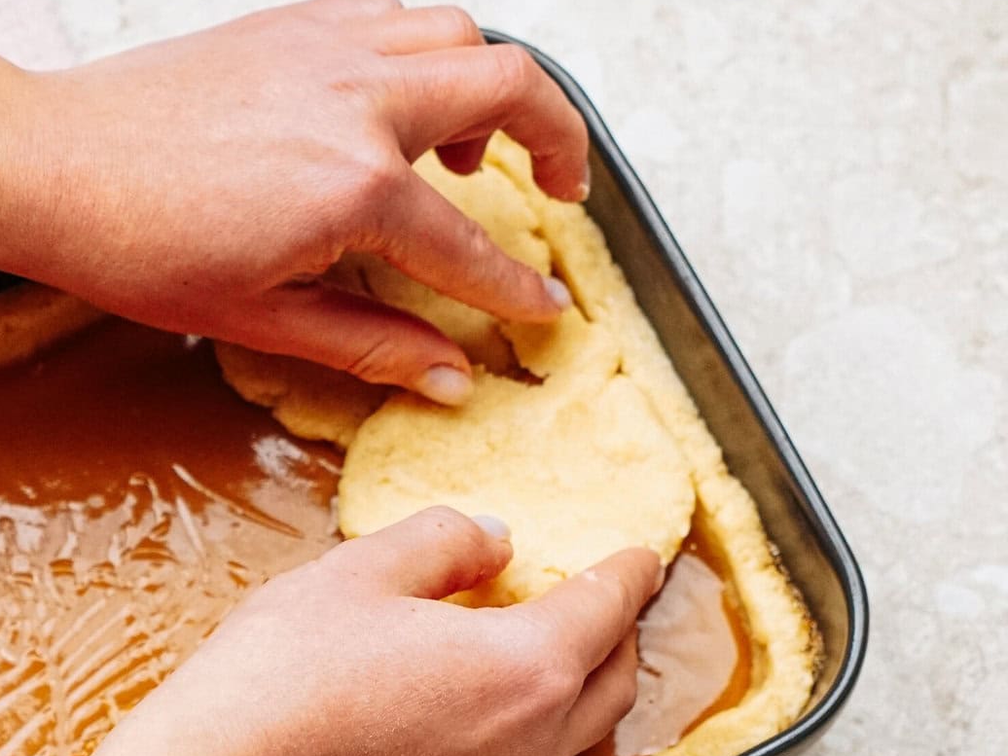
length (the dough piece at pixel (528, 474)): 0.10 m.
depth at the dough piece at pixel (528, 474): 0.64 m.
